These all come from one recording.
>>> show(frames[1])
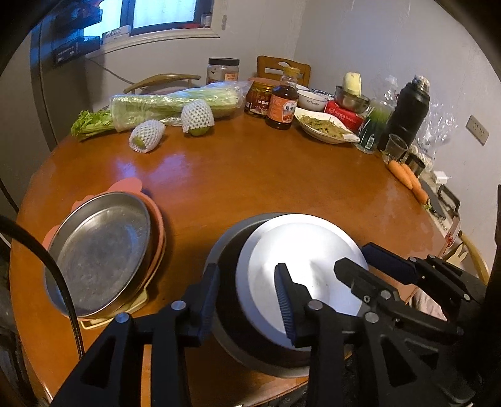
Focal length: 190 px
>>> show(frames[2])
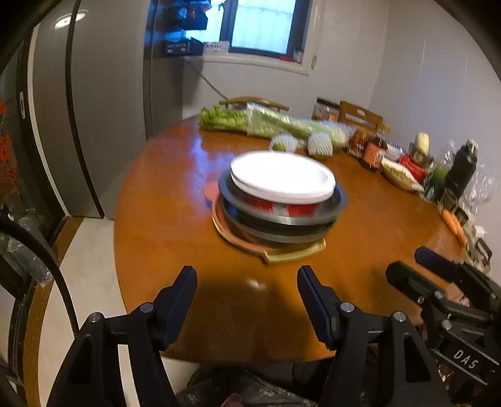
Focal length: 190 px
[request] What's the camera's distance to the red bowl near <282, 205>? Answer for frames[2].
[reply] Seen from the camera, the red bowl near <282, 205> lies at a depth of 6 inches.
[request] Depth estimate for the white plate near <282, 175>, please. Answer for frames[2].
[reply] In camera coordinates, the white plate near <282, 175> has a depth of 7 inches.
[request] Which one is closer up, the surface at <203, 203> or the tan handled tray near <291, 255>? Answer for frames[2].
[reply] In the comparison between the surface at <203, 203> and the tan handled tray near <291, 255>, the closer to the camera is the tan handled tray near <291, 255>.
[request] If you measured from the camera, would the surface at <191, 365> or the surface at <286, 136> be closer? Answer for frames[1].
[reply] Checking the surface at <191, 365> against the surface at <286, 136>, the one with less depth is the surface at <191, 365>.
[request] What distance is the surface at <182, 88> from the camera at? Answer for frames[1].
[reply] The surface at <182, 88> is at a depth of 41 inches.
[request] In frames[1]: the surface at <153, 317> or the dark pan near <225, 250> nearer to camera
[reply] In the depth comparison of the surface at <153, 317> and the dark pan near <225, 250>, the closer one is the surface at <153, 317>.
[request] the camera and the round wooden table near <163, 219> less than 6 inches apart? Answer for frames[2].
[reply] no
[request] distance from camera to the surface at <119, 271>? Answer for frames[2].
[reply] The depth of the surface at <119, 271> is 7 inches.
